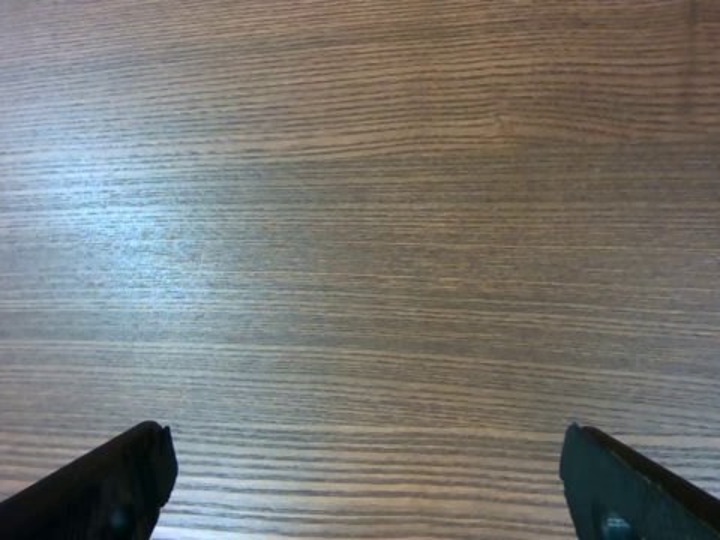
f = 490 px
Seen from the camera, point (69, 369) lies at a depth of 23.8 cm.
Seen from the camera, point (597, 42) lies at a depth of 19.9 cm.
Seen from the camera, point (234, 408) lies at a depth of 22.3 cm.
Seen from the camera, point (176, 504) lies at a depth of 22.7 cm.
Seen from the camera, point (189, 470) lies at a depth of 22.6 cm.
